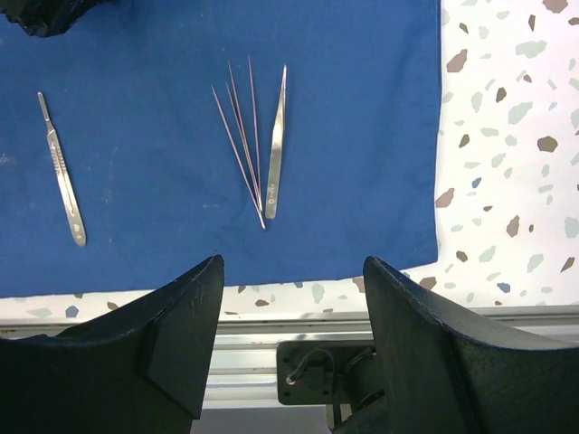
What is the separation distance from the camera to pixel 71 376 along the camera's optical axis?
0.050 metres

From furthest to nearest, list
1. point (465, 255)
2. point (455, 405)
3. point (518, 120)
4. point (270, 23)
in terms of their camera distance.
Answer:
point (465, 255)
point (518, 120)
point (270, 23)
point (455, 405)

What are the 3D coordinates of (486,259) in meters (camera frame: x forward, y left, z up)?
(0.349, -0.187, -0.036)

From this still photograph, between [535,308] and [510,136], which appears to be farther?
[535,308]

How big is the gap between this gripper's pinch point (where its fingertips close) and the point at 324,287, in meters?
0.210

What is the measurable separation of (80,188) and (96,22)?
140 mm

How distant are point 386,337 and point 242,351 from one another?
288 mm

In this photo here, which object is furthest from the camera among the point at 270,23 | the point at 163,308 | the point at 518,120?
the point at 518,120

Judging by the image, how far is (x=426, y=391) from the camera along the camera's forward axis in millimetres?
79

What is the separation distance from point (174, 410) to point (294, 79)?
271mm

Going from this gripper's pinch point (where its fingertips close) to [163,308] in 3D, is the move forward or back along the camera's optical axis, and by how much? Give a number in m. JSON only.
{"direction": "back", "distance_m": 0.060}

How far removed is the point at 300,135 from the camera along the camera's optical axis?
0.311m

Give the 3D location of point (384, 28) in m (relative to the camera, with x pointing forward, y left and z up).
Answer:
(0.292, -0.072, 0.161)

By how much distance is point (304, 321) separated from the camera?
0.363 metres

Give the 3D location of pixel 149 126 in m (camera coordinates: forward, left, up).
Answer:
(0.305, 0.127, 0.083)

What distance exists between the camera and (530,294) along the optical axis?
36.0cm

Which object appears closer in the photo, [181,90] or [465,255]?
[181,90]

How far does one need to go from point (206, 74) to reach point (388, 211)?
19.9 centimetres

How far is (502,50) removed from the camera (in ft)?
0.991

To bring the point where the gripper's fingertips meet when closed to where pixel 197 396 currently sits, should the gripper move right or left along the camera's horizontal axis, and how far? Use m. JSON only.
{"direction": "left", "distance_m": 0.030}

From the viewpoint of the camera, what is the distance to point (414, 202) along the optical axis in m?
0.329

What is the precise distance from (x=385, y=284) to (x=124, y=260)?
0.296 m

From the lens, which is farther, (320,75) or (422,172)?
(422,172)

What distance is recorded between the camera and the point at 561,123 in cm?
31.8

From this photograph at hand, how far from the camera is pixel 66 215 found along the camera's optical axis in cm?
32.5

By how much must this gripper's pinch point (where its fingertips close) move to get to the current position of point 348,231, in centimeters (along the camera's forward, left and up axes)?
(18.4, -5.0, 1.0)

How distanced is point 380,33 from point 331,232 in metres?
0.175
